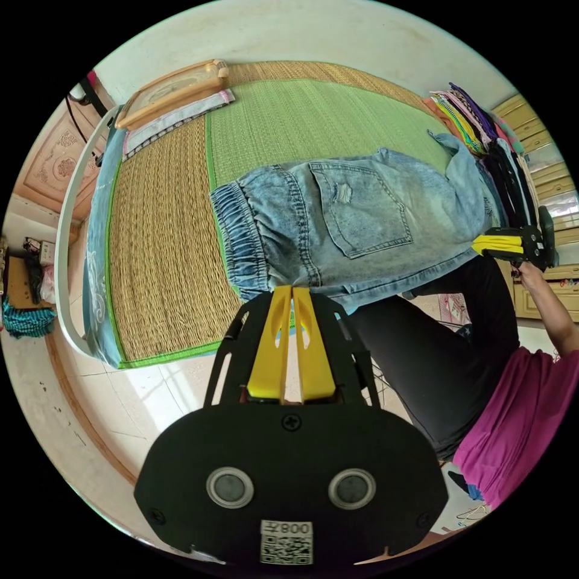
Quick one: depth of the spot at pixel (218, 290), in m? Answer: 0.38 m.
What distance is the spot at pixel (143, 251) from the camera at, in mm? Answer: I'd estimate 359 mm.
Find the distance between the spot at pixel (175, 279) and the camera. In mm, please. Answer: I'd estimate 368 mm.
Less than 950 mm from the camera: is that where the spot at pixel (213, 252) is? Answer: Yes
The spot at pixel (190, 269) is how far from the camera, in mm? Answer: 376 mm from the camera.
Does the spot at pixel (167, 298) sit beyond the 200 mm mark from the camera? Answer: Yes
